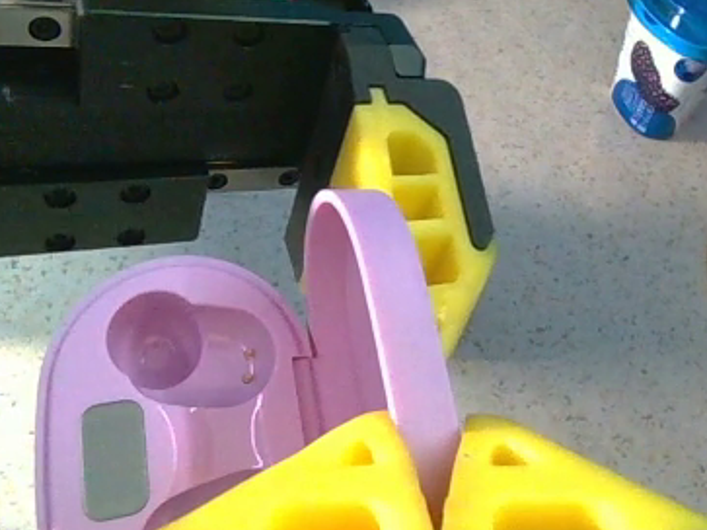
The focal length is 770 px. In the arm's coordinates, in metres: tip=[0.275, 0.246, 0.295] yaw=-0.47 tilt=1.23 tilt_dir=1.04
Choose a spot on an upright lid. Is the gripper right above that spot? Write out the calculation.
Upright lid: pixel (378, 306)
Spot straight below the gripper: (440, 460)
Gap right in the image ≈ -0.010 m
Gap up in the image ≈ 0.013 m
Image right, in the arm's axes = (cos(yaw), sin(yaw)) = (cos(-0.47), sin(-0.47)) = (0.892, -0.453)
Image up, in the arm's axes = (-sin(yaw), cos(yaw)) = (0.453, 0.892)
Move = gap right × image right + gap up × image up = -0.010 × (0.892, -0.453) + 0.013 × (0.453, 0.892) = (-0.003, 0.016) m
Goal = tip + move = (0.275, 0.246) + (-0.003, 0.016) = (0.272, 0.262) m
Distance to move = √((-0.003)² + 0.016²) = 0.016 m
Lined up (within 0.02 m)? 0.016 < 0.02, so yes
